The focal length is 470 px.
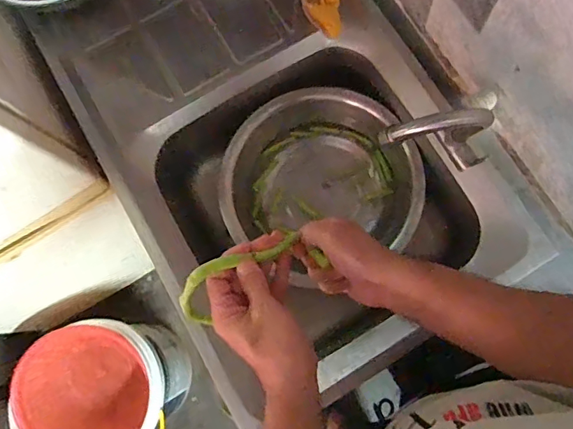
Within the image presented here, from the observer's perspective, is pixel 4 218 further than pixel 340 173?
No

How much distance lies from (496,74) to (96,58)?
2.034 ft

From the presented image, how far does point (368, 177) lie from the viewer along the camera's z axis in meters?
0.868

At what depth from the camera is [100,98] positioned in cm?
76.4

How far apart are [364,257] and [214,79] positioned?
1.528 ft

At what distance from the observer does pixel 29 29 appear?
789 millimetres

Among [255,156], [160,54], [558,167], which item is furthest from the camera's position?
[255,156]

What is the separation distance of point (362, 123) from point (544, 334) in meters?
0.538

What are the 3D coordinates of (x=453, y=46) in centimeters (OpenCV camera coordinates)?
(24.8, -25.0, 66.0)

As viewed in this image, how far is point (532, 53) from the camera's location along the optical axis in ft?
1.673

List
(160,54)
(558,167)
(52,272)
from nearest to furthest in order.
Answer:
(558,167)
(160,54)
(52,272)

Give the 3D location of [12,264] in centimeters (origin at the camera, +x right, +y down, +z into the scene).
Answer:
(-62.6, 11.2, 113.9)

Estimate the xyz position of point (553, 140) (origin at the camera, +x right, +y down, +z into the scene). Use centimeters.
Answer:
(34.1, -9.5, 56.5)

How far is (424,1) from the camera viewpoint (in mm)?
670

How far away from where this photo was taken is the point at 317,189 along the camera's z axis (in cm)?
88.5

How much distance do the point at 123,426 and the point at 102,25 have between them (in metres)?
0.972

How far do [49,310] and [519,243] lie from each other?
114.7cm

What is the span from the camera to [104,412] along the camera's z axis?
1241mm

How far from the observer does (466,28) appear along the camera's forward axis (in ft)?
1.979

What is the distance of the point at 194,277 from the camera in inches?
17.59

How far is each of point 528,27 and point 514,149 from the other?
0.214 meters

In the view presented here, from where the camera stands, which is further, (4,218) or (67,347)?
(67,347)

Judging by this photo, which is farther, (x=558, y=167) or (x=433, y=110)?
(x=433, y=110)
